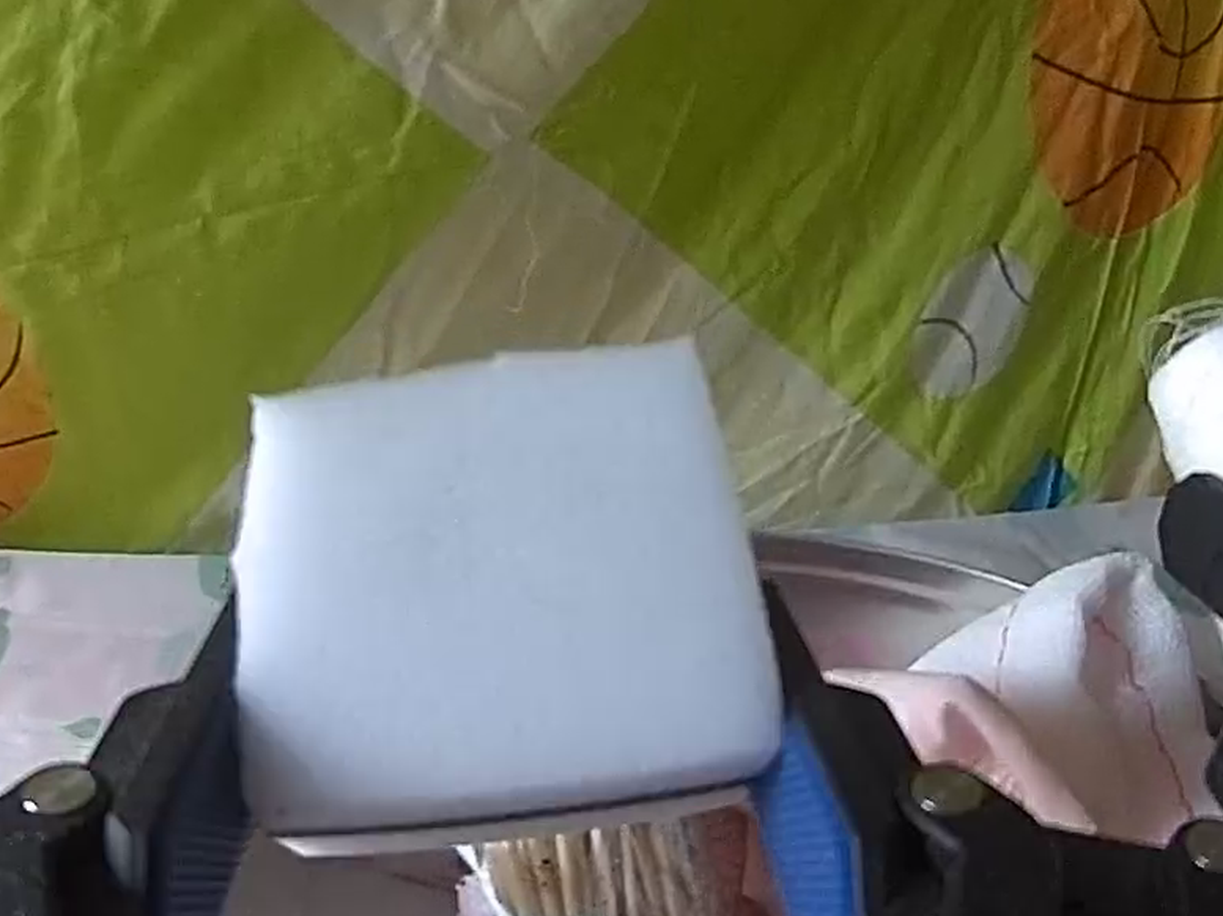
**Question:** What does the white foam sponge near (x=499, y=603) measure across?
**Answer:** 5.7 cm.

